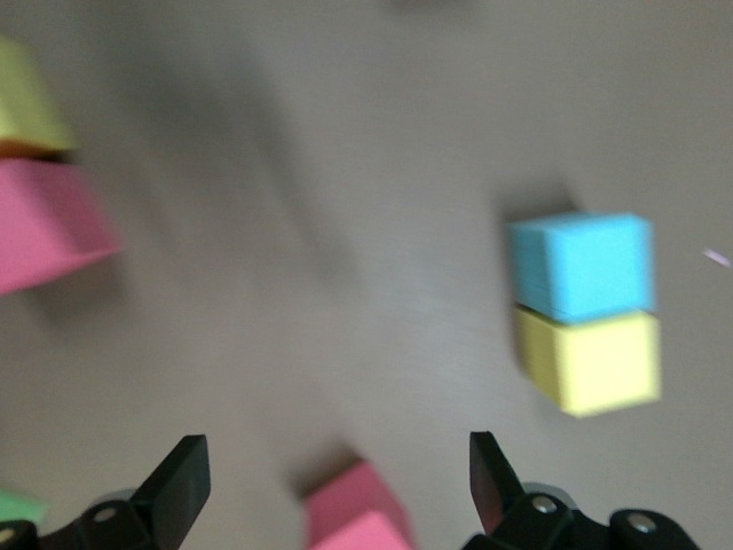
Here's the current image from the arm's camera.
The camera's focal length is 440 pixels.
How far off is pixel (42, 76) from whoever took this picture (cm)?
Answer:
27.4 cm
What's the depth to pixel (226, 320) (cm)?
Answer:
31.0 cm
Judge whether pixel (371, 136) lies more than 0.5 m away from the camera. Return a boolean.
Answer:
false
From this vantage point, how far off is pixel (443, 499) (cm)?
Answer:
35.7 cm
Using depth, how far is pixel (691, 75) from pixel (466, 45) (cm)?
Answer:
17.0 cm
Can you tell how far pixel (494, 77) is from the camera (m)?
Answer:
0.304 m
